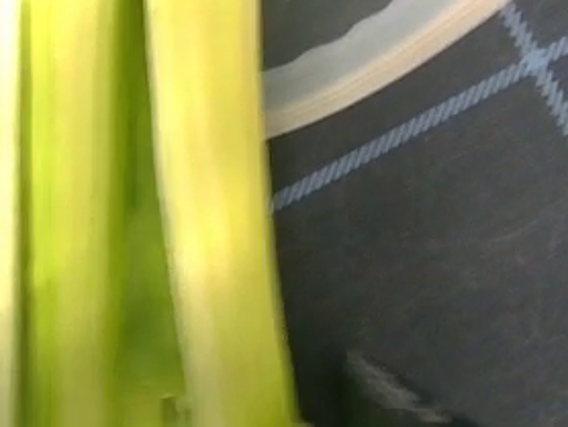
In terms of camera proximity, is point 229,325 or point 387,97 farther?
point 387,97

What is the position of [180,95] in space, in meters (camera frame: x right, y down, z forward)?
(-0.015, -0.017, 0.119)

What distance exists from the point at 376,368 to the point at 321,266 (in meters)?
0.025

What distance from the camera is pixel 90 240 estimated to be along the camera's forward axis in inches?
5.06

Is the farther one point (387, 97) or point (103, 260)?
point (387, 97)

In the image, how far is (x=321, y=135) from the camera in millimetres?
153

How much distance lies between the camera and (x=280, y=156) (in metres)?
0.153

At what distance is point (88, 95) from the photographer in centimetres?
12.6

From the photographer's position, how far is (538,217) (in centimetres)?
15.6

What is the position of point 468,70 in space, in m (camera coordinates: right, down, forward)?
(0.033, -0.026, 0.156)

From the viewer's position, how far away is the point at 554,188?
15.7 centimetres

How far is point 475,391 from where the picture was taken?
0.510 ft

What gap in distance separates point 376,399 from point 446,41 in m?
0.070

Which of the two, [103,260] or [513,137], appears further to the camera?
[513,137]

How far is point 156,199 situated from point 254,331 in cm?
3.1

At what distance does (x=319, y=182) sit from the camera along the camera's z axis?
0.503 ft

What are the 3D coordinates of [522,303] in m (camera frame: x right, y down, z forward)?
(0.043, 0.017, 0.156)

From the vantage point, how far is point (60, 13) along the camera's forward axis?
0.409 feet

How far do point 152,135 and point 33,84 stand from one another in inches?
0.84

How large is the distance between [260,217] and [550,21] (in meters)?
0.071

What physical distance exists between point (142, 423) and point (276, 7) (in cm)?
8.1
